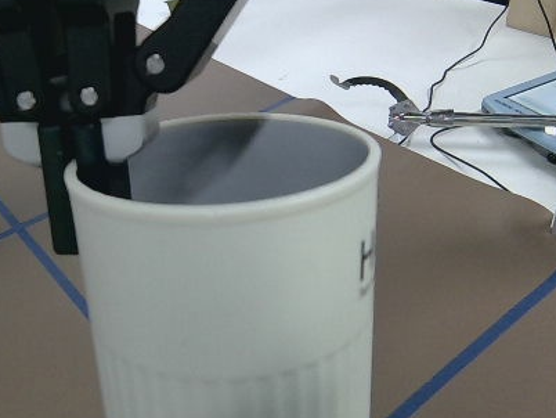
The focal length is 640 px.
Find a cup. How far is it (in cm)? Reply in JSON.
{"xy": [231, 274], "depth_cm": 14.6}
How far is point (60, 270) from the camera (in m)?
0.616
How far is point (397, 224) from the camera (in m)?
0.617
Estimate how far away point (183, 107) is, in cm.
86.2
